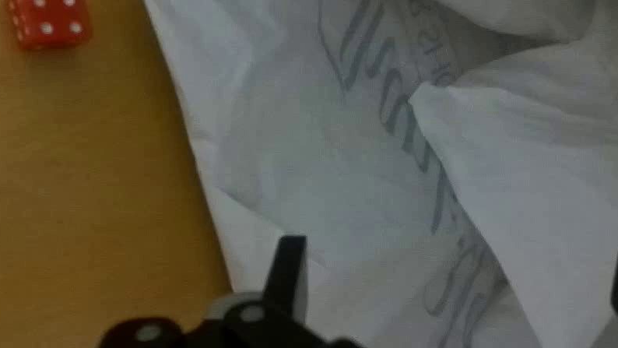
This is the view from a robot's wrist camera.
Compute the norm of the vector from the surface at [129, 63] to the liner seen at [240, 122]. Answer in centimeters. 3.7 cm.
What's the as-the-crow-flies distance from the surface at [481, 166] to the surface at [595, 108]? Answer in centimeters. 5.6 cm.
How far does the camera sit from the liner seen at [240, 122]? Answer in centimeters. 19.0 cm.
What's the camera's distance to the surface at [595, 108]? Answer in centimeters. 23.6 cm.
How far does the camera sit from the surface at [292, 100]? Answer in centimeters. 20.3 cm.
